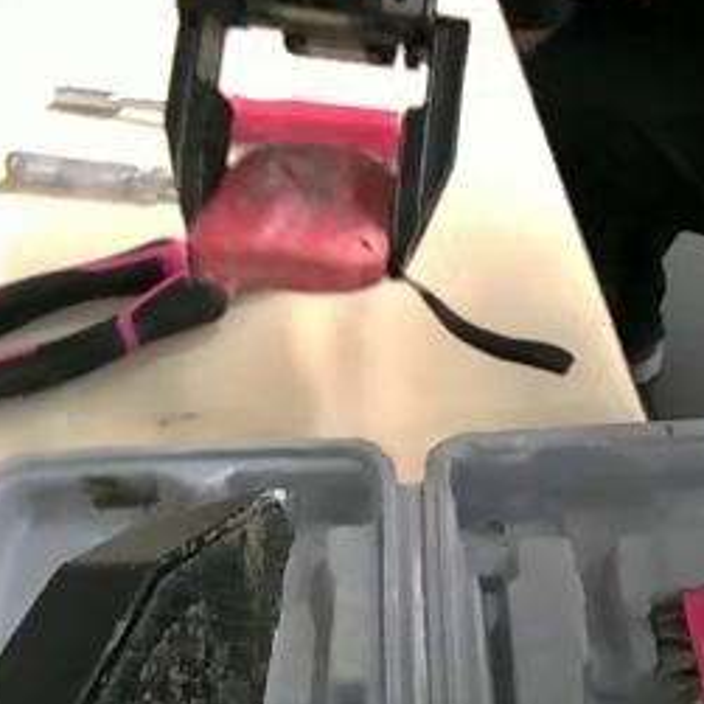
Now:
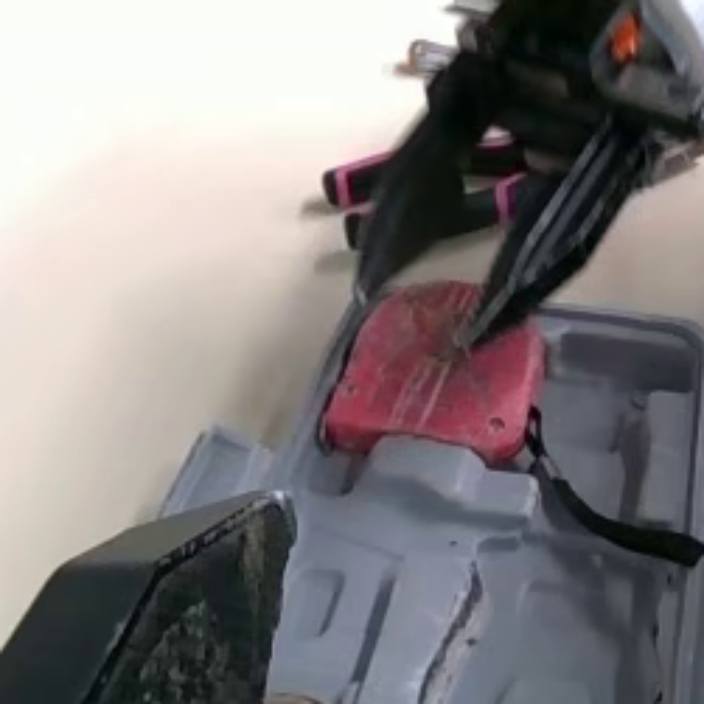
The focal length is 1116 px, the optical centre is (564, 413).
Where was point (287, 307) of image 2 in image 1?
out of view
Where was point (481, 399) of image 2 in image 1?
hidden
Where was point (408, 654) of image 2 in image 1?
out of view
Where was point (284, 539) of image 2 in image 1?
on the gripper
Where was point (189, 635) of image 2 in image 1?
on the gripper
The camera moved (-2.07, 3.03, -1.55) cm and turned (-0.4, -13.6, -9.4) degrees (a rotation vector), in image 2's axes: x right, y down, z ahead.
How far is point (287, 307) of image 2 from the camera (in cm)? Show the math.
Same point in image 1: out of view, so can't triangulate
Estimated depth: about 36.4 cm
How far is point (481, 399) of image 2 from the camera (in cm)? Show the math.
Same point in image 1: hidden, so can't triangulate
Estimated depth: about 31.5 cm
